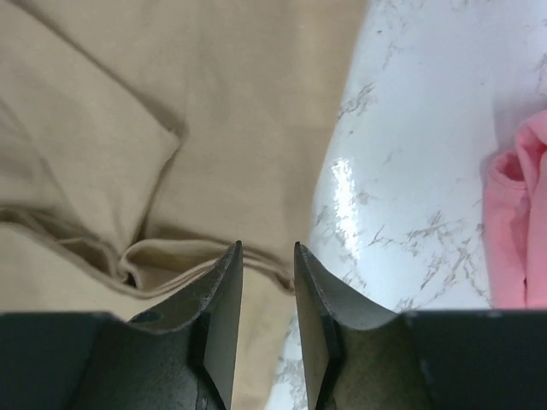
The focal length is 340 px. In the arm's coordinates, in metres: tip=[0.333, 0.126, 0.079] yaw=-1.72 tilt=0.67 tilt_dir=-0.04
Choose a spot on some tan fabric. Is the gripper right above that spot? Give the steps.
Tan fabric: pixel (166, 124)
Going straight down, the gripper lands at: (277, 216)
Error right in the image ≈ -0.068 m
Error up in the image ≈ 0.058 m
Image right, in the arm's axes = (cos(yaw), sin(yaw)) = (cos(-1.72), sin(-1.72)) = (-0.149, -0.989)
Image up, in the arm's axes = (-sin(yaw), cos(yaw)) = (0.989, -0.149)
Move = error right * image right + error up * image up = -0.068 * (-0.149, -0.989) + 0.058 * (0.989, -0.149) = (0.067, 0.059) m
Target = tip + move = (0.333, 0.126) + (0.067, 0.059) = (0.400, 0.185) m
Length of the move = sqrt(0.067^2 + 0.059^2) = 0.089 m
Lined up (within 0.02 m)? 0.089 >= 0.02, so no
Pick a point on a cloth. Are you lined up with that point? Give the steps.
Cloth: pixel (515, 196)
Going straight down, the gripper lands at: (277, 216)
Error right in the image ≈ 0.137 m
Error up in the image ≈ 0.018 m
Image right, in the arm's axes = (cos(yaw), sin(yaw)) = (cos(-1.72), sin(-1.72)) = (-0.149, -0.989)
Image up, in the arm's axes = (-sin(yaw), cos(yaw)) = (0.989, -0.149)
Move = error right * image right + error up * image up = 0.137 * (-0.149, -0.989) + 0.018 * (0.989, -0.149) = (-0.003, -0.138) m
Target = tip + move = (0.333, 0.126) + (-0.003, -0.138) = (0.330, -0.012) m
Length of the move = sqrt((-0.003)^2 + (-0.138)^2) = 0.138 m
Lined up (within 0.02 m)? 0.138 >= 0.02, so no
